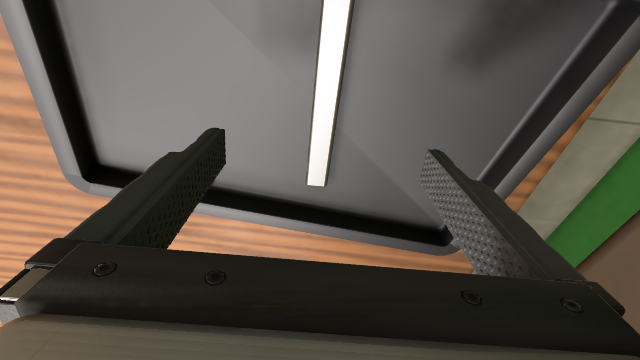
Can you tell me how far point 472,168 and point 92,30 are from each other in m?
0.37

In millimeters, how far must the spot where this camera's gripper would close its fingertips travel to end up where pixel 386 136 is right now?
127

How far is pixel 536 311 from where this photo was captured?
0.07 metres

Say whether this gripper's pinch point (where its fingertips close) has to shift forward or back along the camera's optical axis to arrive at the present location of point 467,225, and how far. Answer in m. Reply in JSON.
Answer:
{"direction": "back", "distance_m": 0.062}

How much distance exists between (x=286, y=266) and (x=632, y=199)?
1782 millimetres

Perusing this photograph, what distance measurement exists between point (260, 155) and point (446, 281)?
10.98 inches

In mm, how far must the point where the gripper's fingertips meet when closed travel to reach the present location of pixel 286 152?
131

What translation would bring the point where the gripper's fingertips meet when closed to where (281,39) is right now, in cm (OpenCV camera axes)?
(-3.5, -9.8, 5.0)

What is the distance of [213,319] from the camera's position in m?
0.06

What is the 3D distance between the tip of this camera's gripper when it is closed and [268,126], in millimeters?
123

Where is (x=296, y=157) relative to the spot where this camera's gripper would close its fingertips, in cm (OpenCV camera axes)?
(-2.8, -0.8, 12.8)

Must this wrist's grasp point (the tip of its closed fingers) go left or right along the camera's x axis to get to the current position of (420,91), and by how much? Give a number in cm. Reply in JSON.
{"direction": "right", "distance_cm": 8.6}

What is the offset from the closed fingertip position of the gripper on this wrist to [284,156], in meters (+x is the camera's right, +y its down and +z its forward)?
(-0.041, -0.009, 0.128)

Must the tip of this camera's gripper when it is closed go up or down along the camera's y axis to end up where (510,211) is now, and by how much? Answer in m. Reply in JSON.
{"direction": "down", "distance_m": 0.029}

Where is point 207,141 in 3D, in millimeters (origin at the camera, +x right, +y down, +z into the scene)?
(-62, -21, 176)

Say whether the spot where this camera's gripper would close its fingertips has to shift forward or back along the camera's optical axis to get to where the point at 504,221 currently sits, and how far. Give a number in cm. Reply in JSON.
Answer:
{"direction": "back", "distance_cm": 8.0}

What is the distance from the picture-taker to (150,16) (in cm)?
24.9

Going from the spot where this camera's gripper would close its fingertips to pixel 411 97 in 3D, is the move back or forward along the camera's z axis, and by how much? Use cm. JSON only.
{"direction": "forward", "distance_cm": 8.0}

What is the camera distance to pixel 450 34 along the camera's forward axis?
9.88 inches

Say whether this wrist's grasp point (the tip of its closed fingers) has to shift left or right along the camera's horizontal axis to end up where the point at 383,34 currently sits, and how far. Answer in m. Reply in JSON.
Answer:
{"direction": "right", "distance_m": 0.047}
